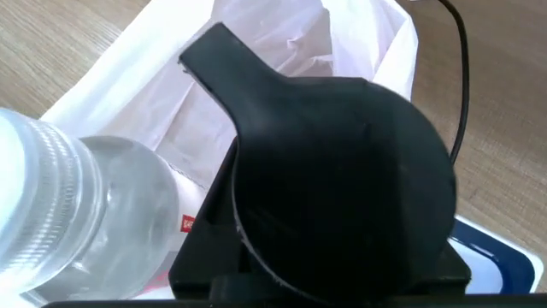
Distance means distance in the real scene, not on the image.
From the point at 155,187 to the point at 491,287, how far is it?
0.637ft

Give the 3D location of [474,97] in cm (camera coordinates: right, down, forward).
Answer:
(18.7, -5.0, 25.7)

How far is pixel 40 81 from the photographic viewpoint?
0.299m

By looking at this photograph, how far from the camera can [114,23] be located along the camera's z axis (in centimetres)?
32.2

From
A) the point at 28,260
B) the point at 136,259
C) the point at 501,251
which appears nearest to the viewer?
the point at 28,260

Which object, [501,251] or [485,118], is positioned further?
[485,118]

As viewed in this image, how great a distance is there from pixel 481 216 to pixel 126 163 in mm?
257

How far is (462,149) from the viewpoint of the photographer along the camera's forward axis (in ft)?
0.791

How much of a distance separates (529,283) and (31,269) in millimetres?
217

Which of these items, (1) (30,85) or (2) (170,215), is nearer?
(2) (170,215)

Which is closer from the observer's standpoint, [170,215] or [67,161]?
[67,161]

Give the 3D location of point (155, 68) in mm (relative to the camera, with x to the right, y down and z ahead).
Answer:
(-100, -71, 237)

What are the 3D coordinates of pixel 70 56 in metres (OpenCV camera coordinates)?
(-0.225, -0.107, 0.309)

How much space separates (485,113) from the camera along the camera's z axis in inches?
9.91

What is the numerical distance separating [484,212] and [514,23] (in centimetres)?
20.9

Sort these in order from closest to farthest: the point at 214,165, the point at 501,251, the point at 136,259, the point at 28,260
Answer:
the point at 28,260 → the point at 136,259 → the point at 501,251 → the point at 214,165

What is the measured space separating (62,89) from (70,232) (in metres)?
0.299

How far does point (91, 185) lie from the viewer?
7.0 centimetres

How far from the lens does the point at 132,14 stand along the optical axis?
326 millimetres

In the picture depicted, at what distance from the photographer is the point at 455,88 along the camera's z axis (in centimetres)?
26.1

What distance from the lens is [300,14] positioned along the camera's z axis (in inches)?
9.03

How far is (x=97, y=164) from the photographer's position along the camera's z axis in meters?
0.077

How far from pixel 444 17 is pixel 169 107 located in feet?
0.967
